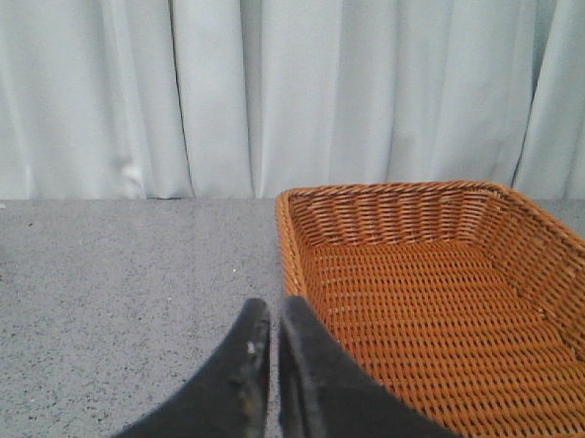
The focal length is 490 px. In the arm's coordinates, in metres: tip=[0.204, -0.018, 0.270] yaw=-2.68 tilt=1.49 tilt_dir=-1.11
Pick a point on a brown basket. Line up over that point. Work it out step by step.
Brown basket: at (449, 286)
Going straight down, the gripper lands: below the image
Offset right in the image ≈ 0.164 m
Offset up in the image ≈ 0.269 m
Image right, in the arm's axes = (cos(yaw), sin(yaw)) = (cos(-2.68), sin(-2.68)) = (-0.895, -0.445)
Image up, in the arm's axes = (-sin(yaw), cos(yaw)) = (0.445, -0.895)
Move = offset right × image right + offset up × image up = 0.164 × (-0.895, -0.445) + 0.269 × (0.445, -0.895) = (-0.027, -0.314) m
New position = tip + move = (0.204, -0.018) + (-0.027, -0.314) = (0.177, -0.332) m
Length of the move = √((-0.027)² + (-0.314)²) = 0.315 m
Lined up to begin with (within 0.02 m)? 0.315 ≥ 0.02, so no
